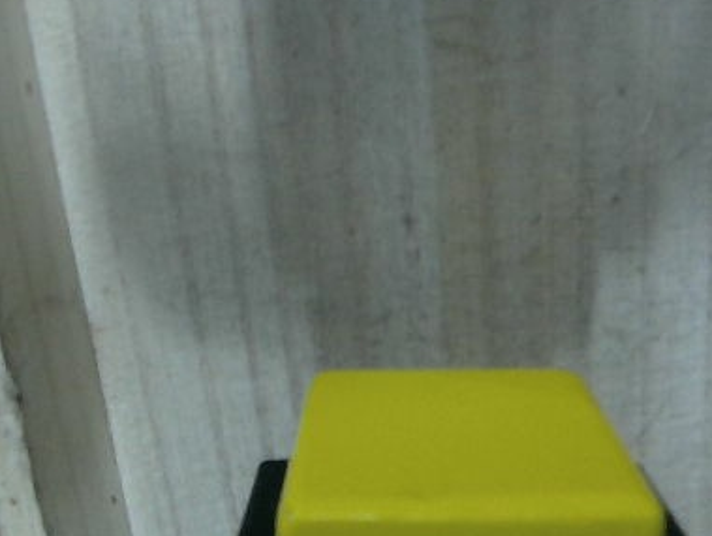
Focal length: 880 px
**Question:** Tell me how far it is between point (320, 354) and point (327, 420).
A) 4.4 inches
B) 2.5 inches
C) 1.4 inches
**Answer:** B

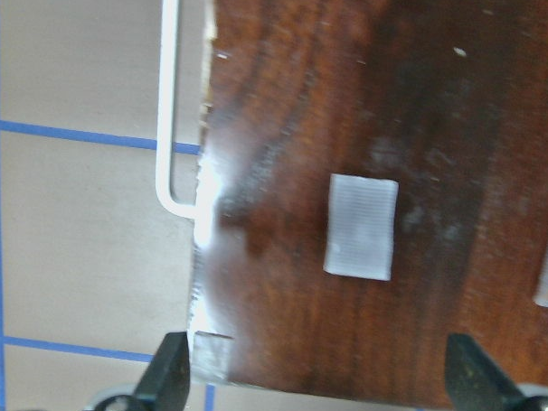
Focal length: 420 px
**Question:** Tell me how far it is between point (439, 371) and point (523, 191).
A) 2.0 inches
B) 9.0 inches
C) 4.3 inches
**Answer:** C

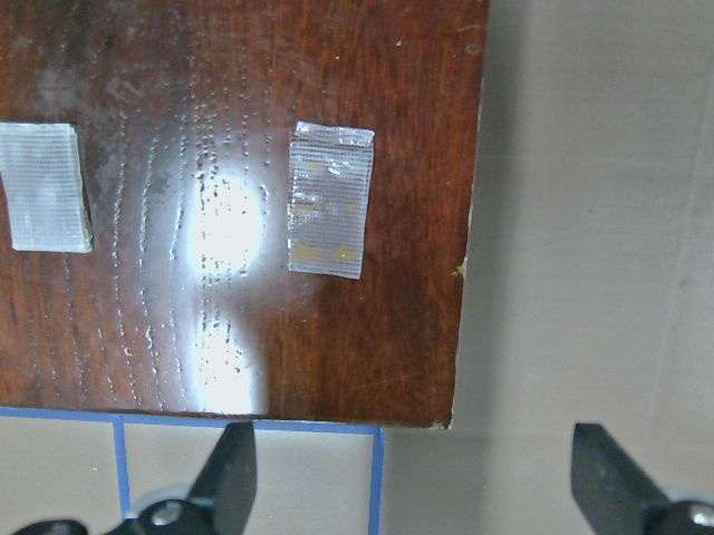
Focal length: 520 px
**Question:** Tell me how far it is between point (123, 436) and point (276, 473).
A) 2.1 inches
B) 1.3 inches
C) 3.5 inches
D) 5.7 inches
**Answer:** D

